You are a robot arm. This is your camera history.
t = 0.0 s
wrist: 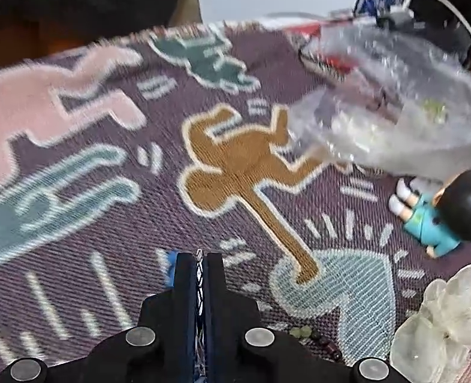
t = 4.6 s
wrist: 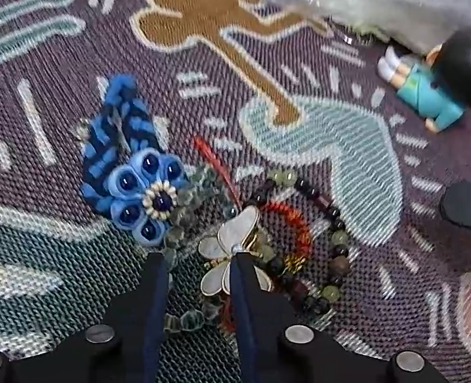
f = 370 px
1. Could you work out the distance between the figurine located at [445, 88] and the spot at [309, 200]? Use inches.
About 6.1 inches
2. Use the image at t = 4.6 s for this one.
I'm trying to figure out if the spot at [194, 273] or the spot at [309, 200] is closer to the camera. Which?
The spot at [194, 273]
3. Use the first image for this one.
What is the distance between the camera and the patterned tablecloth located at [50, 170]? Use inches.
About 10.9 inches
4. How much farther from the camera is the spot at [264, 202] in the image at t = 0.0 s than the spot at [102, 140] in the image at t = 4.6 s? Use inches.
5.8 inches
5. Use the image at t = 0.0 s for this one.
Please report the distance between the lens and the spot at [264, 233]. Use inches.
About 11.5 inches
